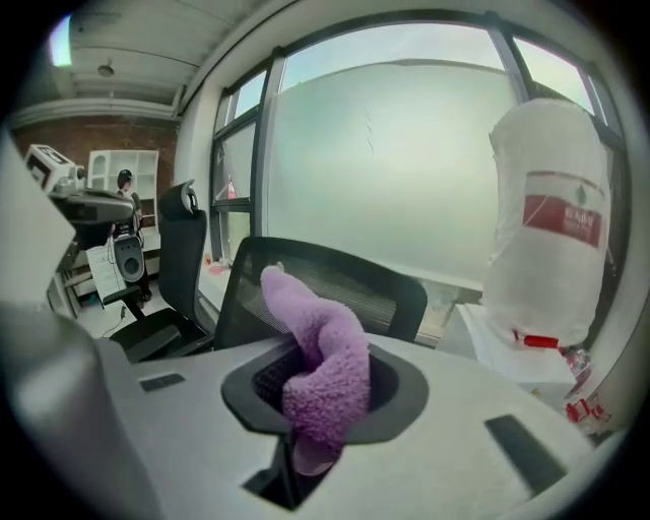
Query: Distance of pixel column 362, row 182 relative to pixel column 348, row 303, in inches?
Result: About 28.3 in
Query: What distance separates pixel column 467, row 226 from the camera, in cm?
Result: About 56.6 cm
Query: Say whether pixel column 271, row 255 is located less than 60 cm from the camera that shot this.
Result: Yep
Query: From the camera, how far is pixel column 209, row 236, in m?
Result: About 1.630 m
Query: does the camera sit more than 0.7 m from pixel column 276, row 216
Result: Yep
